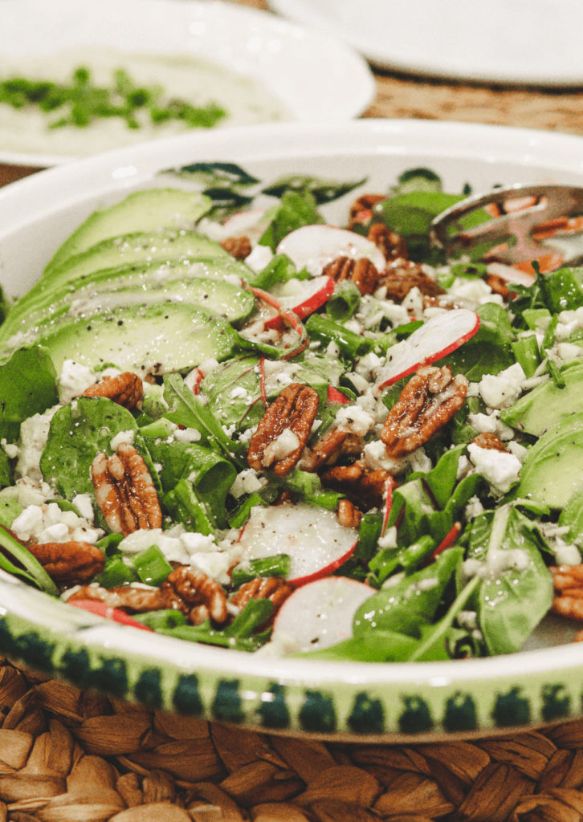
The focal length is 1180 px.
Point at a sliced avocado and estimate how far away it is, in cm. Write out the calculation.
Position in the image: (143, 339)
Edges: (41, 343), (235, 335)
Size in the image = √((235 − 41)² + (343 − 335)²) = 194 px
True size ≈ 7.4 cm
Distance from the camera = focal length × true size / size in the image = 1180 × 7.4 / 194 = 45.0 cm
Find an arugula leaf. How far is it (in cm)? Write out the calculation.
Position in the image: (199, 418)
Edges: (164, 376), (245, 466)
Size in the image = √((245 − 164)² + (466 − 376)²) = 121 px
True size ≈ 4.2 cm
Distance from the camera = focal length × true size / size in the image = 1180 × 4.2 / 121 = 41.0 cm
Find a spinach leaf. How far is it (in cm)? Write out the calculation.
Position in the image: (509, 578)
Edges: (506, 506), (512, 652)
Size in the image = √((512 − 506)² + (652 − 506)²) = 146 px
True size ≈ 4.5 cm
Distance from the camera = focal length × true size / size in the image = 1180 × 4.5 / 146 = 36.4 cm
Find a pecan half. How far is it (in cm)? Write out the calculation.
Position in the image: (124, 597)
Edges: (71, 593), (166, 603)
Size in the image = √((166 − 71)² + (603 − 593)²) = 96 px
True size ≈ 2.9 cm
Distance from the camera = focal length × true size / size in the image = 1180 × 2.9 / 96 = 35.6 cm
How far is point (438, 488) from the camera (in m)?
0.389
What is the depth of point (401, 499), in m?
0.377
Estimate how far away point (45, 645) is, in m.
0.321
